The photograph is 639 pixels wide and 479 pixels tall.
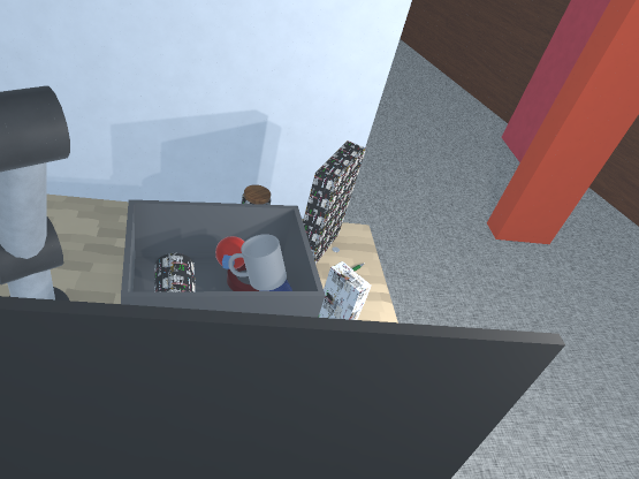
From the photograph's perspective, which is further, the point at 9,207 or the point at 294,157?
the point at 294,157

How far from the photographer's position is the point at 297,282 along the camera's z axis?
47.72 inches

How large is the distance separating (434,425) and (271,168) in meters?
1.077

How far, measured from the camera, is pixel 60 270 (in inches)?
45.89

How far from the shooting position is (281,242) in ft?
4.342

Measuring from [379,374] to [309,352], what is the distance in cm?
11.8

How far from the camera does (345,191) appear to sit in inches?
52.16

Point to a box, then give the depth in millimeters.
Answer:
(331, 197), 1203 millimeters

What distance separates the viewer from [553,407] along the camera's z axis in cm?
216.2

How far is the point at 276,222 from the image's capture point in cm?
127.7

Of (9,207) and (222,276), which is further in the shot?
(222,276)

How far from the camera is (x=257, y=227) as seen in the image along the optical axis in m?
1.272

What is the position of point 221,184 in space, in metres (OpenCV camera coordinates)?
(-0.332, -0.186, 1.735)

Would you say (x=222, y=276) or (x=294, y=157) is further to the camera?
(x=294, y=157)

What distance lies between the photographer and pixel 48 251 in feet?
3.000

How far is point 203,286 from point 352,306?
369 mm

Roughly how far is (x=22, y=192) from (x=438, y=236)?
2418 mm

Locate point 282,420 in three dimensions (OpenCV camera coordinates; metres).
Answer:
(-0.058, 0.282, 0.797)

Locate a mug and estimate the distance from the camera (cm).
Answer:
(261, 267), 108.1 cm
